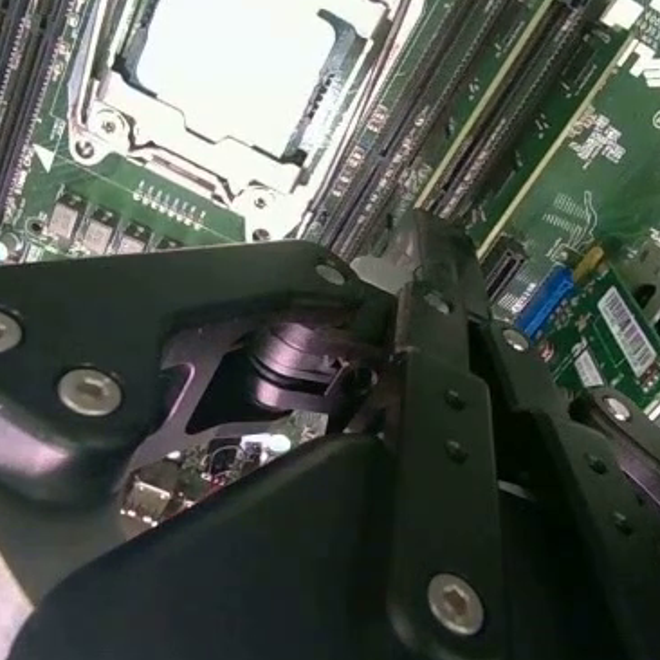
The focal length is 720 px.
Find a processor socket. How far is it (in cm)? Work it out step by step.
Location: (260, 18)
Opposite edges: (108, 7), (376, 90)
Size in the image = sqrt((376 - 108)^2 + (90 - 7)^2) = 281 px
Actual size ≈ 7.3 cm
Distance from the camera = focal length * actual size / size in the image = 720 * 7.3 / 281 = 18.7 cm
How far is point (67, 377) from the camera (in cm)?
7.3
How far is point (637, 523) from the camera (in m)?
0.088
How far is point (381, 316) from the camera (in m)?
0.126
